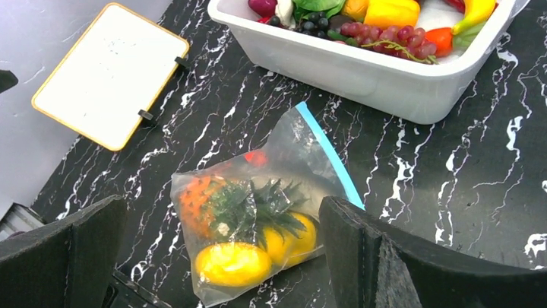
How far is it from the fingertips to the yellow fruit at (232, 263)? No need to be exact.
Approximately 10 inches.

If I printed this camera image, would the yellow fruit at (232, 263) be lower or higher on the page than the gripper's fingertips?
Lower.

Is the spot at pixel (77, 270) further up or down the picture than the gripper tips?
Down.

